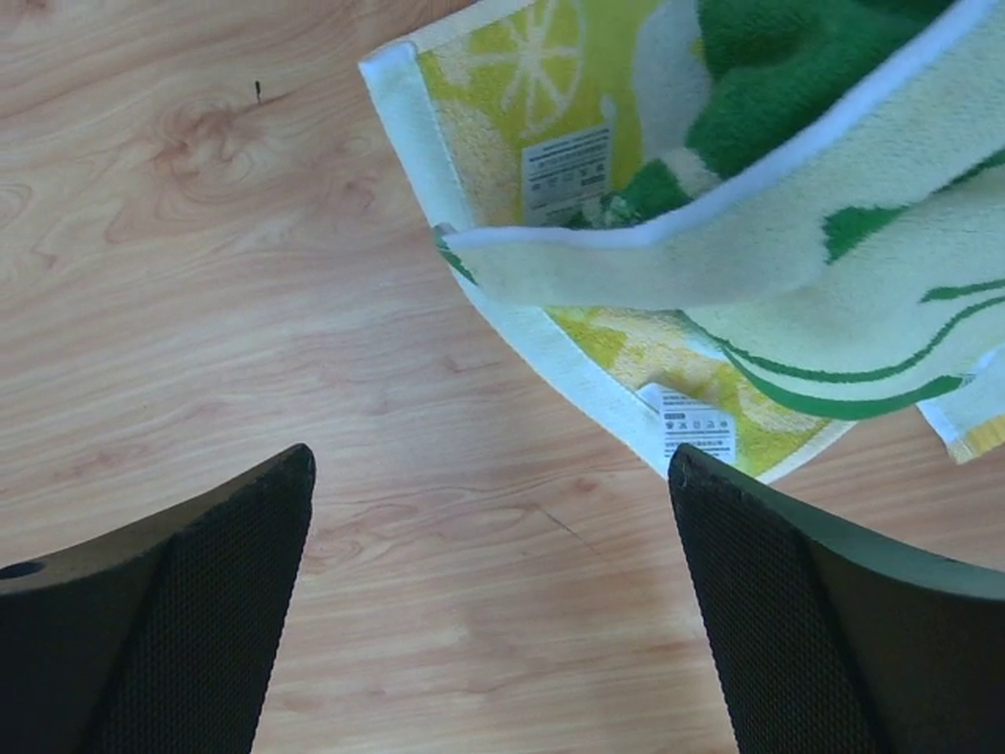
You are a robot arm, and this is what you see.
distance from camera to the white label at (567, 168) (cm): 21
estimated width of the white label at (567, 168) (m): 0.03
